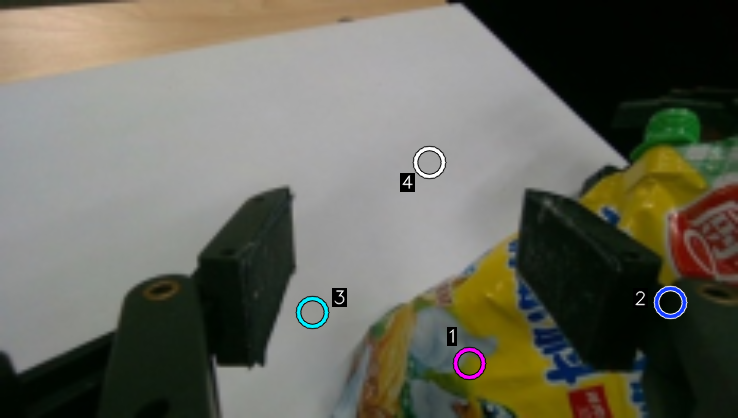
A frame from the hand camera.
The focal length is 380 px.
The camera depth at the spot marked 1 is 14.9 cm.
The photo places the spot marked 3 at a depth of 22.8 cm.
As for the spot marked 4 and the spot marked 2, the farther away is the spot marked 4.
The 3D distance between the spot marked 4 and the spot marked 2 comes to 28.7 cm.
